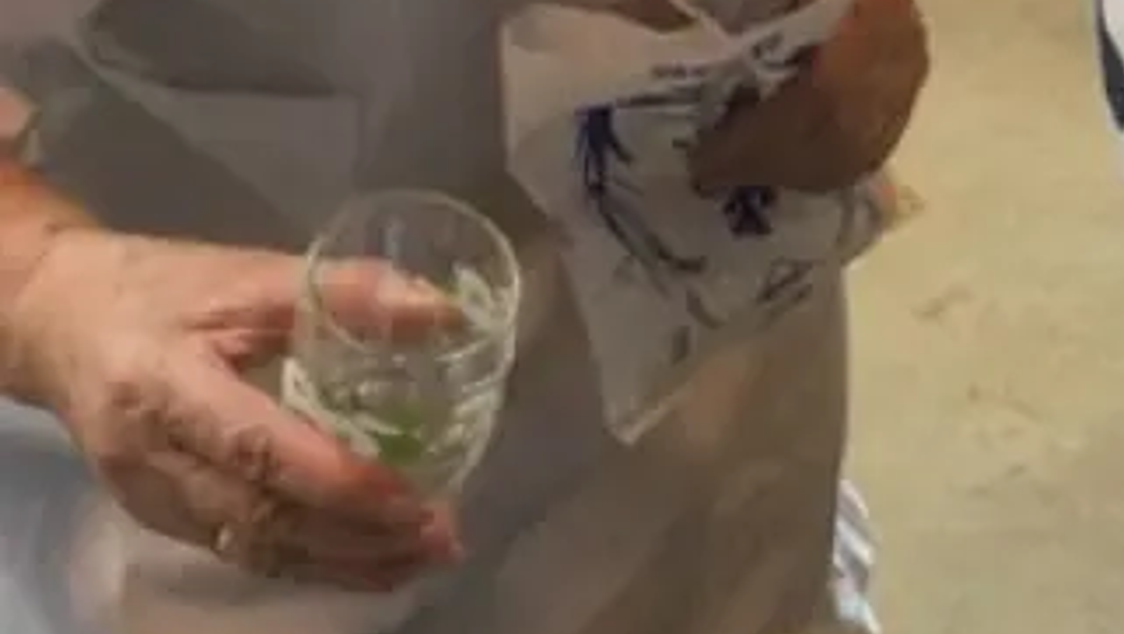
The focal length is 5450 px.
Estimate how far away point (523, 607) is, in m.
1.808
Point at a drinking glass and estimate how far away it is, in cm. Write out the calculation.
Location: (407, 334)
Edge pixels: (407, 194), (421, 492)
Size in the image = √((421 − 407)² + (492 − 194)²) = 298 px
True size ≈ 8.9 cm
Distance from the camera = focal length × true size ÷ size in the image = 5450 × 8.9 ÷ 298 = 162.8 cm
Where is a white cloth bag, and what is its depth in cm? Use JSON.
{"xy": [642, 183], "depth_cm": 173.7}
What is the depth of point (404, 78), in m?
1.699
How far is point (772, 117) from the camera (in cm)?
175.9
